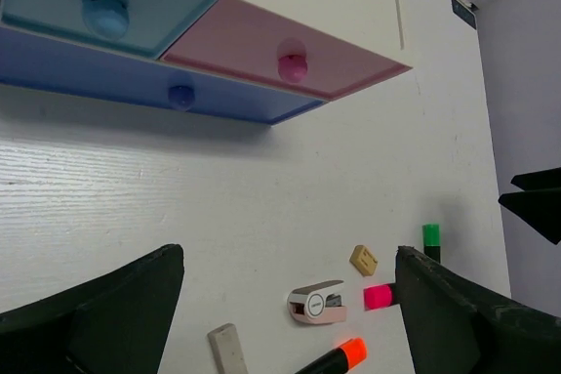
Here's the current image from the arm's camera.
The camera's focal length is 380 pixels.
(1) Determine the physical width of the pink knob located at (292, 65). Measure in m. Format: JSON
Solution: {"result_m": 0.019}
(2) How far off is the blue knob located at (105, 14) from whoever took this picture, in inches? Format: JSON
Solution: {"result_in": 6.4}
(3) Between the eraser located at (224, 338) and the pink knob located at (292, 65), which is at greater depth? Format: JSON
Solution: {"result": "eraser"}
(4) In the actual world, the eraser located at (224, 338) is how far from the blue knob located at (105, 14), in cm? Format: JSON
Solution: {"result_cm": 24.2}
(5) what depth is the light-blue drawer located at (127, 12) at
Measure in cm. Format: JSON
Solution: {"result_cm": 17.1}
